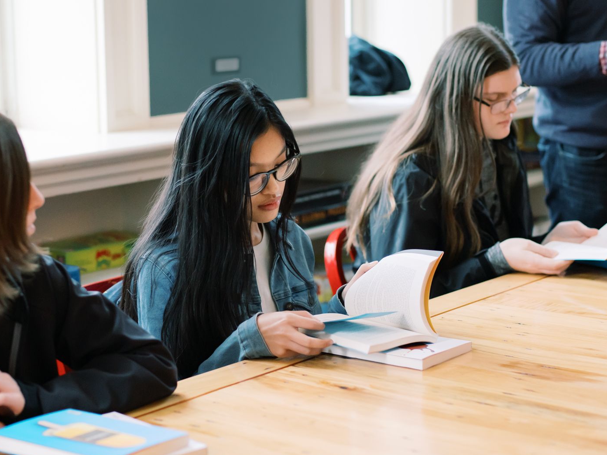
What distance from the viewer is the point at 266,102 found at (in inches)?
63.6

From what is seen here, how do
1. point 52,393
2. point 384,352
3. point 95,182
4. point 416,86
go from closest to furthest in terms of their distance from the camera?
point 52,393, point 384,352, point 95,182, point 416,86

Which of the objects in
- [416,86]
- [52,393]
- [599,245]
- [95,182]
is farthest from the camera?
[416,86]

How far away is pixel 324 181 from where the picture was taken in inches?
140

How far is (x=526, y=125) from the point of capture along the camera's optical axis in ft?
14.4

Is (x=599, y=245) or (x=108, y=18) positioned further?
(x=108, y=18)

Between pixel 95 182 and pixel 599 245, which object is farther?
pixel 95 182

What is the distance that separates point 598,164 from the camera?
268cm

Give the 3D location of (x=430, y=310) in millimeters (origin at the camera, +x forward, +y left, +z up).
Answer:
(1743, -231, -151)

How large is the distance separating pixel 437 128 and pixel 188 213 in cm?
80

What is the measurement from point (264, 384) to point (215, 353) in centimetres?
17

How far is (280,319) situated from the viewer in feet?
4.73

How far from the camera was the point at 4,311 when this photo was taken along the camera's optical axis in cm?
116

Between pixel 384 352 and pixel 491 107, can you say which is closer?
pixel 384 352

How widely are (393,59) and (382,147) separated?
1815 millimetres

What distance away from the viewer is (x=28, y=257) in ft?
3.74

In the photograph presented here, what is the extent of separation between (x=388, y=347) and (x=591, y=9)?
1.58 meters

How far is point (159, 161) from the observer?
264 centimetres

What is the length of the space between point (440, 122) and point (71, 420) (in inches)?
51.2

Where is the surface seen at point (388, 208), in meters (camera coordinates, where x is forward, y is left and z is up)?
(2.09, -0.18, 0.04)

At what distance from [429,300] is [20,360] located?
35.5 inches

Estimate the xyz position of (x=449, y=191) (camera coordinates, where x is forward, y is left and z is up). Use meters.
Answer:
(2.11, -0.32, 0.08)

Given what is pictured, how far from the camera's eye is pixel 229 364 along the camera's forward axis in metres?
1.46
